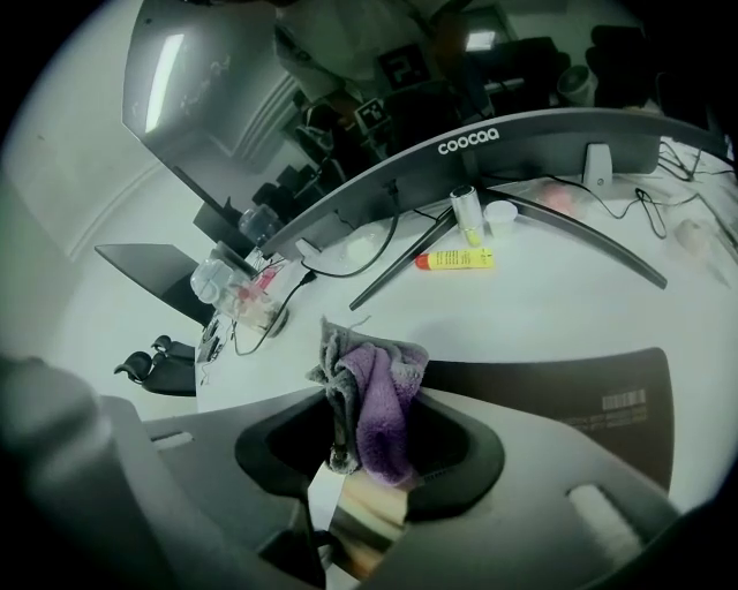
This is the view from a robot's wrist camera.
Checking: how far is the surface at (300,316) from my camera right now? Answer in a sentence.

From the lens, the surface at (300,316) is about 302 mm away.

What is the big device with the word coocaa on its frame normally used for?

Showing pictures and video

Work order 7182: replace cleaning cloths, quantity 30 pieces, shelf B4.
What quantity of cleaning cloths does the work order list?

The work order lists 30 pieces.

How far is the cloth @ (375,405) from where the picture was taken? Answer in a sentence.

The depth at the cloth @ (375,405) is 78 mm.

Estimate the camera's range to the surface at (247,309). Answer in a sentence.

The camera is separated from the surface at (247,309) by 272 mm.

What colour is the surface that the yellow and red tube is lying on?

The tube is lying on a white surface.

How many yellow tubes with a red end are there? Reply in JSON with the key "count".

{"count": 1}

